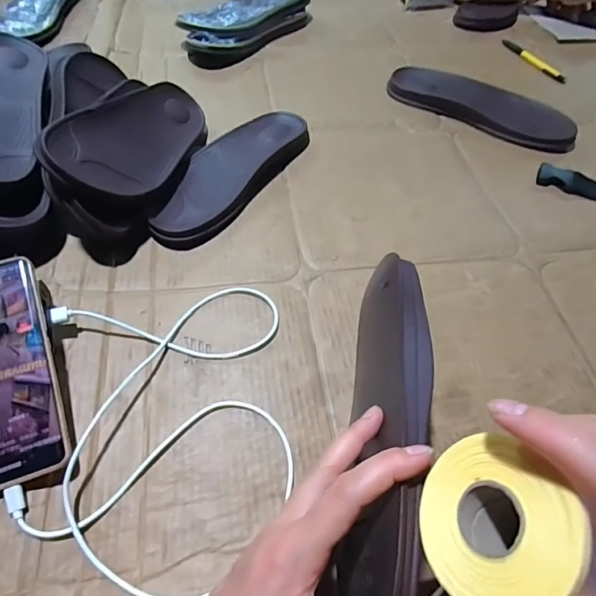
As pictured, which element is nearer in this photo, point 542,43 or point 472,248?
point 472,248

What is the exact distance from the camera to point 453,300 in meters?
0.405

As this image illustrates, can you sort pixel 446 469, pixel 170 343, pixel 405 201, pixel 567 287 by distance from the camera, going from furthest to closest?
pixel 405 201, pixel 567 287, pixel 170 343, pixel 446 469

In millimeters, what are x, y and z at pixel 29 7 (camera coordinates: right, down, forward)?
(-430, -464, 648)

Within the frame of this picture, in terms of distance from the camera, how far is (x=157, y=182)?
0.430 meters

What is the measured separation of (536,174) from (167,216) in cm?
44.8

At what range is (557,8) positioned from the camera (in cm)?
82.9

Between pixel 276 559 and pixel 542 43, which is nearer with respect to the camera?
pixel 276 559

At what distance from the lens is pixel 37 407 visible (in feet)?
0.940

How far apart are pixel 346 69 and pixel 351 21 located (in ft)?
0.566

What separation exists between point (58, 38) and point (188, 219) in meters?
0.458

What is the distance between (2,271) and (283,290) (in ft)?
0.761

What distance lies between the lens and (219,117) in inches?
22.82

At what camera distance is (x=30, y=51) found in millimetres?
477

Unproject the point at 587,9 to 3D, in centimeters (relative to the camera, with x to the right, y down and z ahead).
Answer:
(54.7, -54.6, 80.9)

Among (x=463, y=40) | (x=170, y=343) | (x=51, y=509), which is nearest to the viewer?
(x=51, y=509)

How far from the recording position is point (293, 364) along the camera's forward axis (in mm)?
358

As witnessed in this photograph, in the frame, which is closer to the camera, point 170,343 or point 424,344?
point 424,344

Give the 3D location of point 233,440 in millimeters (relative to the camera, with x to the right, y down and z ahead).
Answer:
(-50, 108, 314)

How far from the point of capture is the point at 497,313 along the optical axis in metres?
0.402

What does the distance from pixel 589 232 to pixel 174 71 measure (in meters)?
0.607

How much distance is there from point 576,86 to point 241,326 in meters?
0.678

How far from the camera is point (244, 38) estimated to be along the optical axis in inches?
26.08
